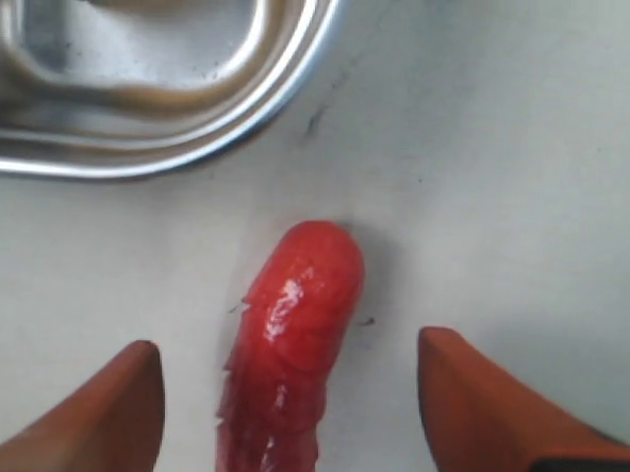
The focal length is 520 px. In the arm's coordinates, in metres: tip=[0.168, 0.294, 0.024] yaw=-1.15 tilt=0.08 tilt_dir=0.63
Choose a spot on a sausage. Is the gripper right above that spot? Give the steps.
Sausage: pixel (291, 360)
Spot straight below the gripper: (294, 364)
Offset right in the picture ~ -0.001 m
Offset up in the picture ~ 0.001 m
Picture right, in the arm's axes = (cos(yaw), sin(yaw)) = (cos(-1.15), sin(-1.15)) = (0.408, -0.913)
Picture up, in the arm's axes = (-sin(yaw), cos(yaw)) = (0.913, 0.408)
Move = offset right * picture right + offset up * picture up = -0.001 * (0.408, -0.913) + 0.001 * (0.913, 0.408) = (0.001, 0.001) m
Target = tip + move = (0.168, 0.294) + (0.001, 0.001) = (0.169, 0.295) m
Distance to move = sqrt(0.001**2 + 0.001**2) = 0.001 m
Lined up (within 0.02 m)? 0.001 < 0.02, so yes
